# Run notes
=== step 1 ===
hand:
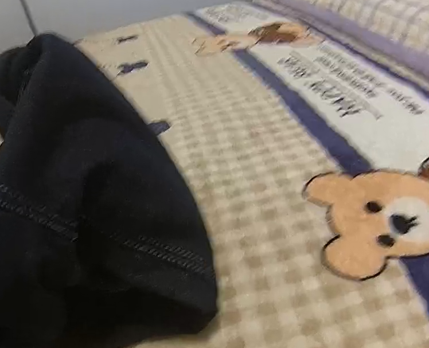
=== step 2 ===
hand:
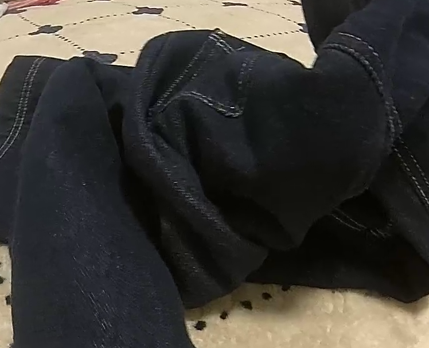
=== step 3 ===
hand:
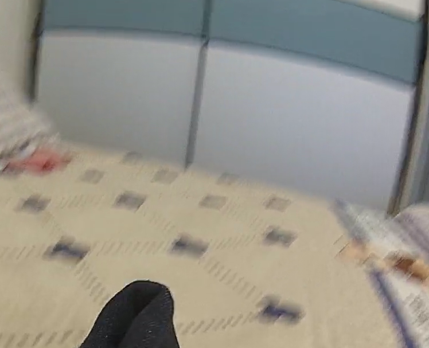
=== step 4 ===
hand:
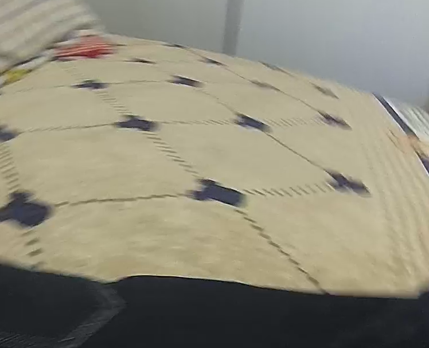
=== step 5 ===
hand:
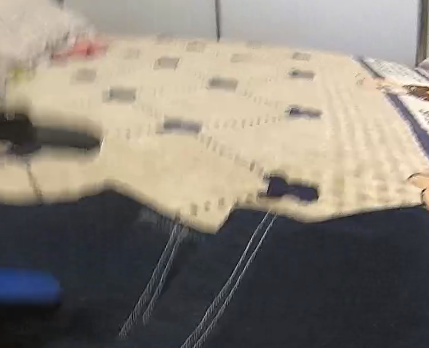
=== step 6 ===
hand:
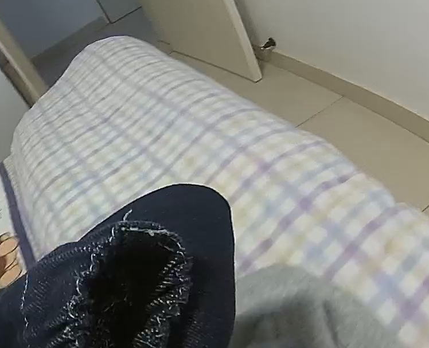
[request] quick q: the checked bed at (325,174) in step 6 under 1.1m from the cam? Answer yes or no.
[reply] Yes.
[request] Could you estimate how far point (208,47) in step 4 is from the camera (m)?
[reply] 1.692m.
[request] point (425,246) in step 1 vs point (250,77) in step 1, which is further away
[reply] Point (250,77) in step 1.
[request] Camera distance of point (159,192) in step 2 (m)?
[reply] 0.188m.
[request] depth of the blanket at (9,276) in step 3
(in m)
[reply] 0.463m.
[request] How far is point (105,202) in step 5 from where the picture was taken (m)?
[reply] 0.306m.
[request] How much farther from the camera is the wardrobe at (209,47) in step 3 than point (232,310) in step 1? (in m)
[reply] 1.386m.
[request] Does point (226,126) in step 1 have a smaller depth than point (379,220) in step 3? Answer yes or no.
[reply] Yes.
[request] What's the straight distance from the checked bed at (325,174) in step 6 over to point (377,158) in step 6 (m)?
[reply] 0.813m.
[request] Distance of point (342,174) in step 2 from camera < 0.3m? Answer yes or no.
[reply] Yes.
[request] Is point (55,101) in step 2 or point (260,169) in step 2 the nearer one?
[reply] Point (260,169) in step 2.
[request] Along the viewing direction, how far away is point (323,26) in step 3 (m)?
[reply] 1.566m.
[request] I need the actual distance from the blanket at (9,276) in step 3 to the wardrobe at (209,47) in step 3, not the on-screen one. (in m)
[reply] 1.365m.
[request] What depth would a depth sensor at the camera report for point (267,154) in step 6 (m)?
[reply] 0.628m.
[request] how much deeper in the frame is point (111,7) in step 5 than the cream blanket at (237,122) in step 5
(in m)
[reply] 1.242m.
